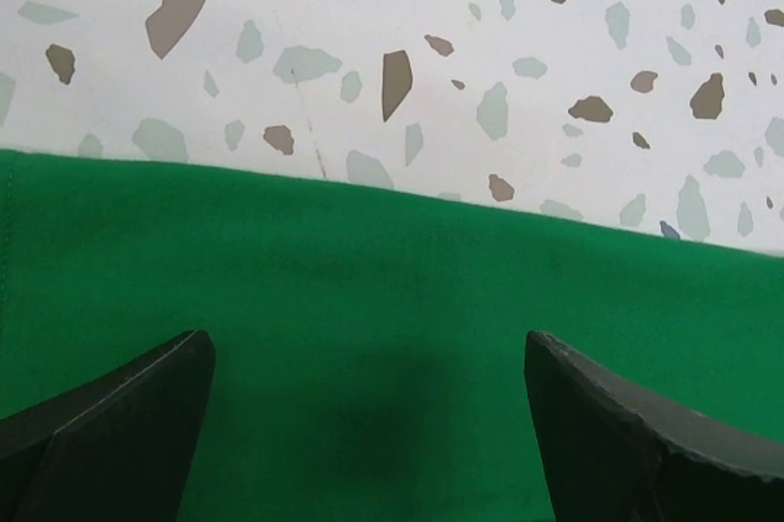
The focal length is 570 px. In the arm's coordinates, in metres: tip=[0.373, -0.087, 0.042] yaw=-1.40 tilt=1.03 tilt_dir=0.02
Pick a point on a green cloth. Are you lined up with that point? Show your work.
Green cloth: pixel (367, 450)
Going straight down, the gripper lands at: (347, 346)
Gap right in the picture ~ 0.006 m
Gap up in the picture ~ -0.030 m
Picture right, in the arm's axes = (cos(yaw), sin(yaw)) = (cos(-1.40), sin(-1.40)) = (0.170, -0.985)
Picture up, in the arm's axes = (-sin(yaw), cos(yaw)) = (0.985, 0.170)
Move = gap right * picture right + gap up * picture up = 0.006 * (0.170, -0.985) + (-0.030) * (0.985, 0.170) = (-0.029, -0.011) m
New position = tip + move = (0.373, -0.087) + (-0.029, -0.011) = (0.344, -0.098) m
Length of the move = sqrt((-0.029)**2 + (-0.011)**2) = 0.031 m
Lined up (within 0.02 m)? 0.031 >= 0.02, so no
